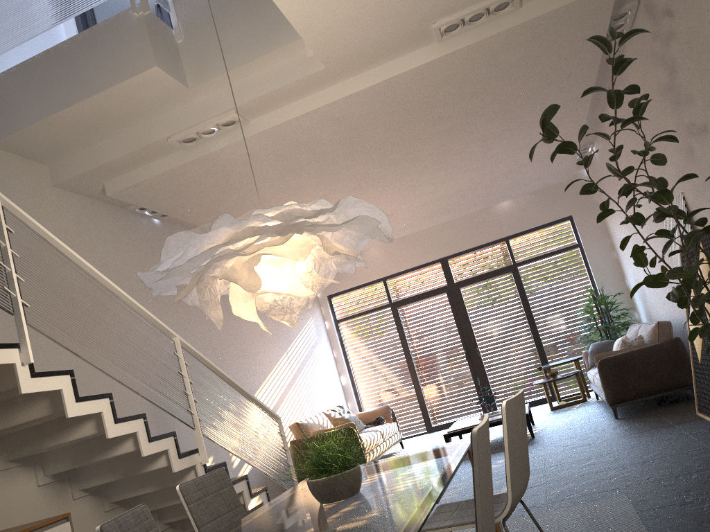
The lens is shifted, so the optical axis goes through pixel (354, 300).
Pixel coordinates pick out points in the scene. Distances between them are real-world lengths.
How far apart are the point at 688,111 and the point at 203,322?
5.27 metres

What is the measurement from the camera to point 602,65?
6.18m

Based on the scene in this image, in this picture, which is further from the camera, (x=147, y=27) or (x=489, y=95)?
(x=489, y=95)

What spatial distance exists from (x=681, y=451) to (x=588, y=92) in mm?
2790

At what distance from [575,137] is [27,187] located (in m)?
6.31

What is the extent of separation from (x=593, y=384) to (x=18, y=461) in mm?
7161

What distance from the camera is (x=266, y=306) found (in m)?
2.80

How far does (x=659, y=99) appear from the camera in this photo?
17.6ft

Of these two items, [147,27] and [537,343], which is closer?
[147,27]

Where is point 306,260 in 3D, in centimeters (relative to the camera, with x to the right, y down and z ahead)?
(-21, -17, 269)

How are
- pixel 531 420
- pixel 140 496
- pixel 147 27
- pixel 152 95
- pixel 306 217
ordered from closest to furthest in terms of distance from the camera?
pixel 306 217 → pixel 147 27 → pixel 152 95 → pixel 140 496 → pixel 531 420

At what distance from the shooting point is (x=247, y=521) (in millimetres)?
2647

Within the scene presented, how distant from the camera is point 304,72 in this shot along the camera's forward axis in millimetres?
4776

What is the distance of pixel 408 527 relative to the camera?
1760mm

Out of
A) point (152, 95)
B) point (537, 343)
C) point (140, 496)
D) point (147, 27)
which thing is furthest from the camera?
point (537, 343)

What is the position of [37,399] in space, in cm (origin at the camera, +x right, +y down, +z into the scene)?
(-190, 60, 368)

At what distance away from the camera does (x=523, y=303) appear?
1052 cm

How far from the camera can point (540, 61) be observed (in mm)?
5396

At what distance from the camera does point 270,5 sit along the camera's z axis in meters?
4.70

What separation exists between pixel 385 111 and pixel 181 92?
176 cm

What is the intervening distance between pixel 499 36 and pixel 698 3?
135 cm

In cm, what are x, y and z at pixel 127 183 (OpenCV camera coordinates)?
(-206, -106, 555)
